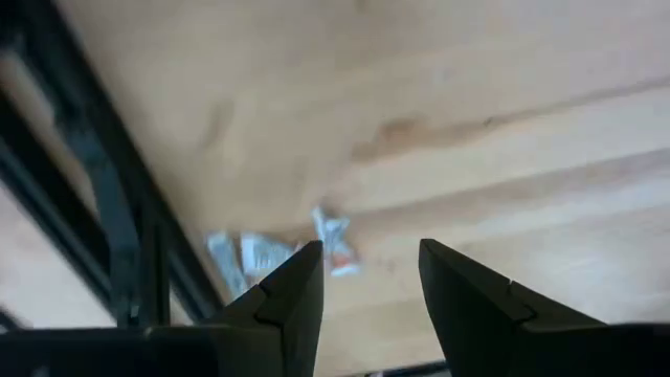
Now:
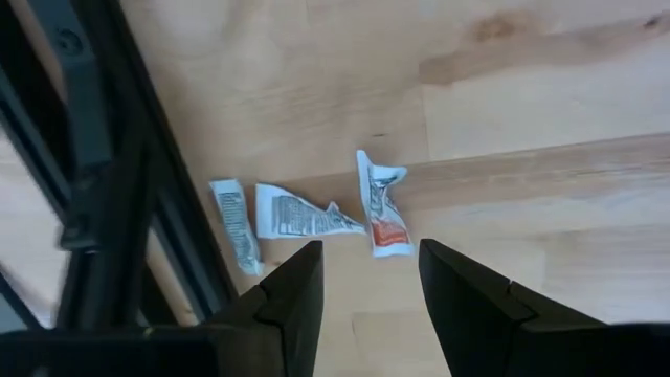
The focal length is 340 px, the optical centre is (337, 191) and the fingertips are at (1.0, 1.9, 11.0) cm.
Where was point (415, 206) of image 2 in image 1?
[358, 239]
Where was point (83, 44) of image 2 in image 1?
[107, 165]
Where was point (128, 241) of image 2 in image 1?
[158, 302]
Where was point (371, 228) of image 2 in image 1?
[328, 257]
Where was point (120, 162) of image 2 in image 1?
[143, 246]
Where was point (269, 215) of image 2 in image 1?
[252, 257]
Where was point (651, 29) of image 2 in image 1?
[489, 125]
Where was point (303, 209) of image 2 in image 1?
[277, 250]
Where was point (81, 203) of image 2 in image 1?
[121, 281]
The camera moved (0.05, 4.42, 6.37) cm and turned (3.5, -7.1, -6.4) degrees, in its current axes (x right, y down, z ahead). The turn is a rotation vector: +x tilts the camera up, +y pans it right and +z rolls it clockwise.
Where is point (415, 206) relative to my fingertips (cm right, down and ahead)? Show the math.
In image 1: (358, 239)
Lens distortion: small
With the camera's turn undone = (358, 239) rotated by (-3.5, 7.1, 6.4) degrees = (394, 266)
Parallax in y = 266 - 206 = 60 px
Pixels from centre = 266 - 191 = 75 px
Depth = (focal length × move down - pixels from centre × move ahead) / parallax = (340 × 4.42 - 75 × 6.37) / 60 = (1502.8 - 477.75) / 60 = 1025.05 / 60 = 17.1 cm
Right of the camera = (x - centre x) × depth / focal length = (415 - 337) × 17.1 / 340 = 3.9 cm
Down from the camera = (y - centre y) × depth / focal length = (206 - 191) × 17.1 / 340 = 0.8 cm
From the fingertips = (right, down, depth) - fingertips = (3.9, 0.8, 17.1) - (1.0, 1.9, 11.0) = (2.9, -1.1, 6.1) cm
Would the fingertips close on that exact spot? no
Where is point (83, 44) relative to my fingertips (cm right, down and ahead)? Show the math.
In image 1: (107, 165)
Lens distortion: small
With the camera's turn undone = (107, 165) rotated by (-3.5, 7.1, 6.4) degrees = (168, 166)
Parallax in y = 166 - 44 = 122 px
Pixels from centre = 166 - 191 = -25 px
Depth = (focal length × move down - pixels from centre × move ahead) / parallax = (340 × 4.42 - (-25) × 6.37) / 122 = (1502.8 - (-159.25)) / 122 = 1662.05 / 122 = 13.6 cm
Right of the camera ≈ -10.3 cm
Down from the camera ≈ -6.0 cm
From the fingertips = (right, down, depth) - fingertips = (-10.3, -6.0, 13.6) - (1.0, 1.9, 11.0) = (-11.3, -7.9, 2.6) cm
Would the fingertips close on that exact spot? no
